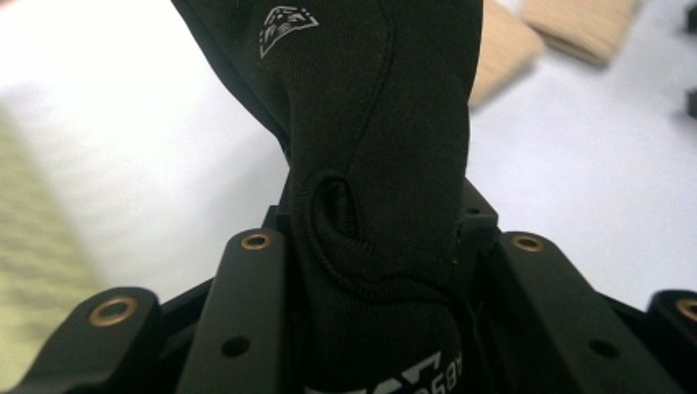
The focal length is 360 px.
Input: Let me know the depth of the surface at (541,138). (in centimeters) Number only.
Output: 23.9
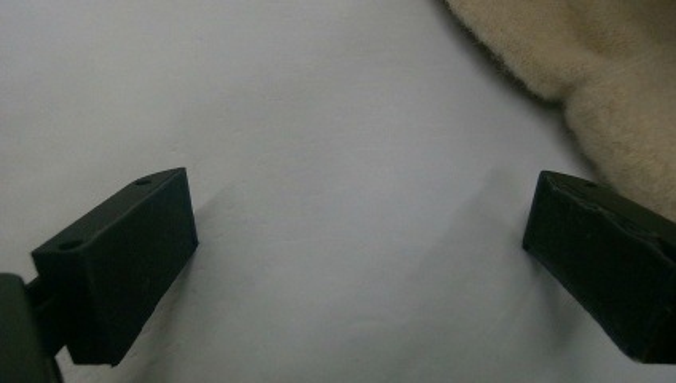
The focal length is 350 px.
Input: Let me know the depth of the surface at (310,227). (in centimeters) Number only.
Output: 10.0
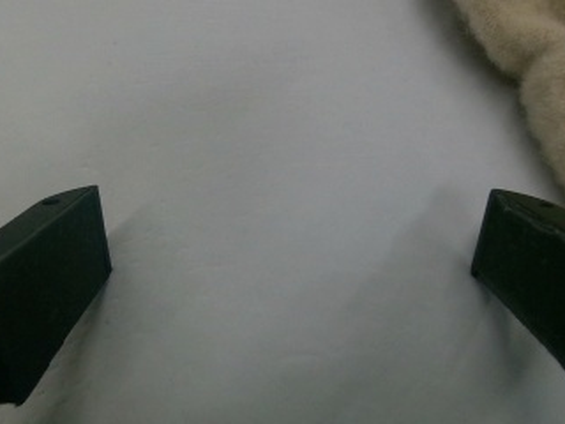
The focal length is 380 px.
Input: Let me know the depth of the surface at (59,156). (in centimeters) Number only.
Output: 10.8
